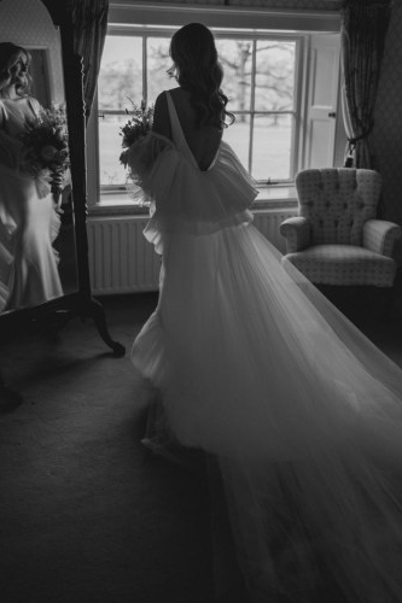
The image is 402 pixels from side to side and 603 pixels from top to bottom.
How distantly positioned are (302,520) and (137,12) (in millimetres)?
3681

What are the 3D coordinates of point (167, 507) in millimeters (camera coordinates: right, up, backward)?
(-124, -750, -2382)

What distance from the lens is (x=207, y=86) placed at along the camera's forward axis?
257 centimetres

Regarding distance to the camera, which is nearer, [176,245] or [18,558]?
[18,558]

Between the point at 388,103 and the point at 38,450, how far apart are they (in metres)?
4.05

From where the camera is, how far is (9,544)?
2.18 metres

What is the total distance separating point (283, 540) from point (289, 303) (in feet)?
3.43

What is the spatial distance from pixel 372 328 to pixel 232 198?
2.01m

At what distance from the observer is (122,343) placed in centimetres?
406

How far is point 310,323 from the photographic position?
272 cm

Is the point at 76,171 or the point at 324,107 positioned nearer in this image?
the point at 76,171

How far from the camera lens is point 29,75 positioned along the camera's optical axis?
308cm

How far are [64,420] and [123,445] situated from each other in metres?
0.38

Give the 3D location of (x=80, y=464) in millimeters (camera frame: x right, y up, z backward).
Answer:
(-497, -673, -2676)

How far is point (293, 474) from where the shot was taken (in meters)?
2.21

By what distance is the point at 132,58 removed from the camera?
15.4ft

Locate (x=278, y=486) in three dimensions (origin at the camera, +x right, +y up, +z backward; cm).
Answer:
(26, -61, -216)

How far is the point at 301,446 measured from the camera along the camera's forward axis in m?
2.27

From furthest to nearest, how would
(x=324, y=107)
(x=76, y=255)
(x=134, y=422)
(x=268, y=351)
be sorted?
(x=324, y=107) > (x=76, y=255) > (x=134, y=422) > (x=268, y=351)

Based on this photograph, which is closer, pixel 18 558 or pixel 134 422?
pixel 18 558

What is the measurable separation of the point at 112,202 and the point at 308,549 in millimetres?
3383

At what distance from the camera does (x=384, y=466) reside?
223 cm

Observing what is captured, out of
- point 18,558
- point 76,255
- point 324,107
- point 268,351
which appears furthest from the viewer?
point 324,107
